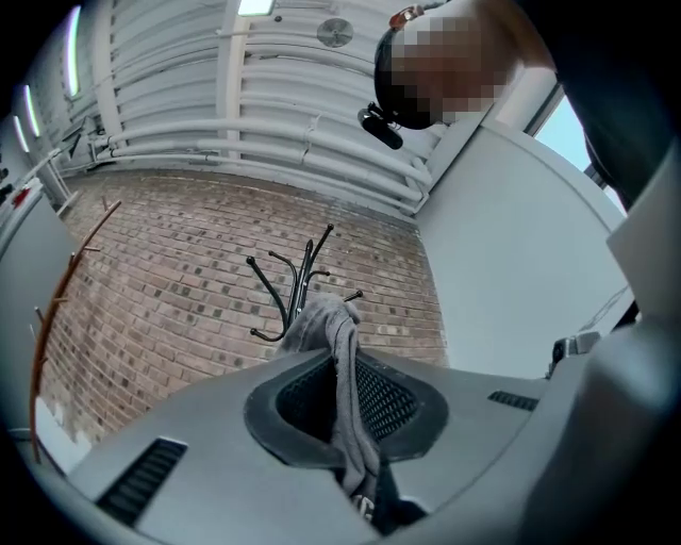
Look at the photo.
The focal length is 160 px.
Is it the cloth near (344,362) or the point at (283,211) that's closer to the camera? the cloth near (344,362)
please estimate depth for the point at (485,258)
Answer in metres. 0.802 metres
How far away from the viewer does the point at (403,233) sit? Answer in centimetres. 136.4 centimetres
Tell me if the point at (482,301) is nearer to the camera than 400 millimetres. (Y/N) N
